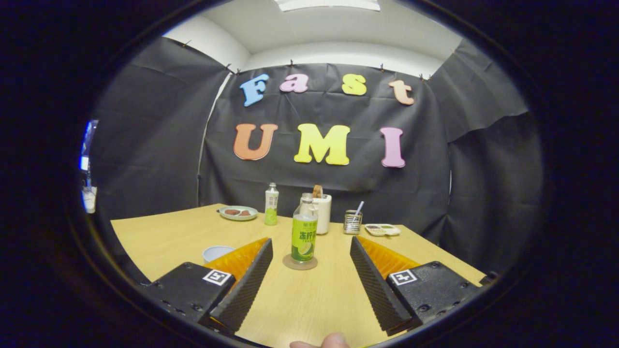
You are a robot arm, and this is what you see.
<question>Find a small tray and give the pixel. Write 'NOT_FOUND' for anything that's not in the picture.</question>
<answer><382, 229></answer>
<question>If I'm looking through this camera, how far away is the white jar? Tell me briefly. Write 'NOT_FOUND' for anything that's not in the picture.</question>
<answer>Roughly 638 millimetres from the viewpoint.</answer>
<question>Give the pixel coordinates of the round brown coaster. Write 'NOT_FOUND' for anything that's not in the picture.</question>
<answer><300, 266></answer>
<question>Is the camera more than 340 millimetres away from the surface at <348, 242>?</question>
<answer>Yes.</answer>
